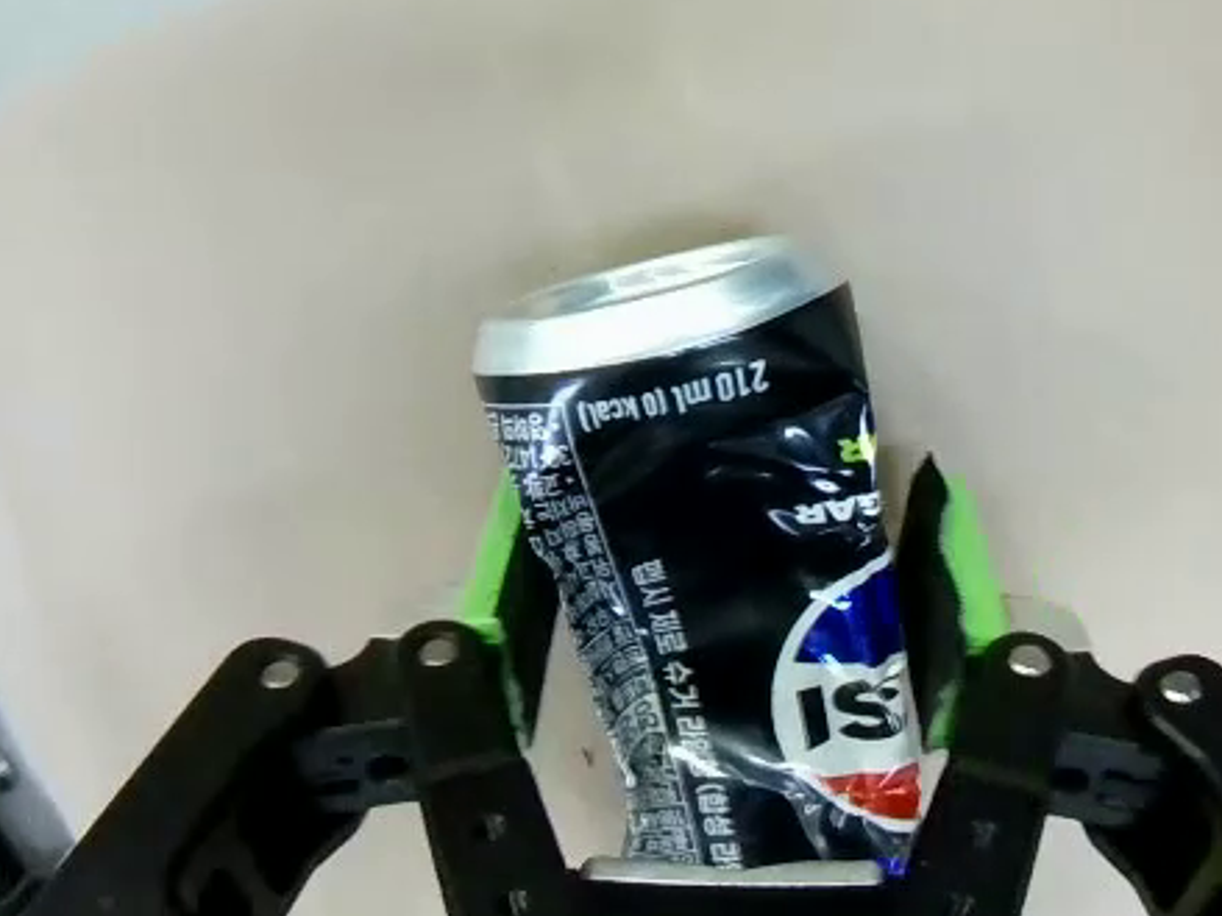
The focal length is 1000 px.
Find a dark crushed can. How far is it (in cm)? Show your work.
Location: (675, 399)
Edge pixels: (564, 605), (887, 540)
Size in pixels = sqrt((887 - 564)^2 + (605 - 540)^2) = 329 px
Physical size ≈ 4.0 cm
Depth = focal length * physical size / size in pixels = 1000 * 4.0 / 329 = 12.2 cm
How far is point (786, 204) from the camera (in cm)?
15.1
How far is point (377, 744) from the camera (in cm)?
9.9
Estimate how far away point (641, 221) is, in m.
0.15
